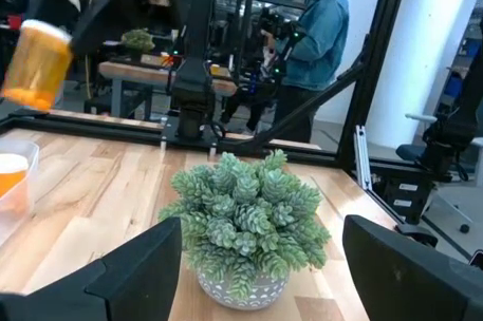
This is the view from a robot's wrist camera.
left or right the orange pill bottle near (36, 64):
left
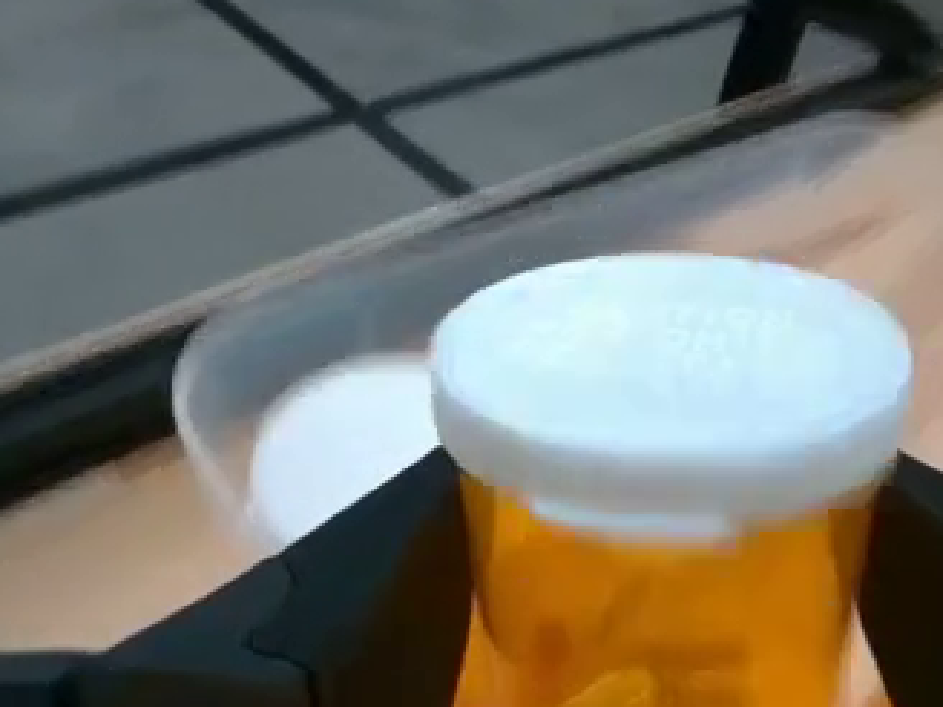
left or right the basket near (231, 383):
left
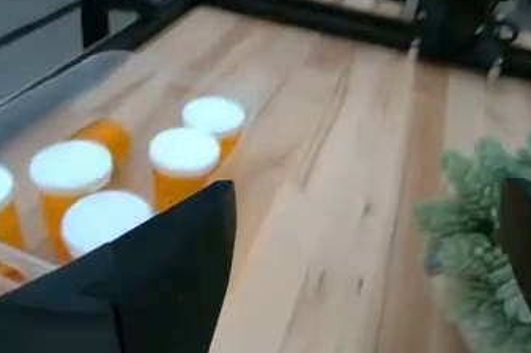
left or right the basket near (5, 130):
left
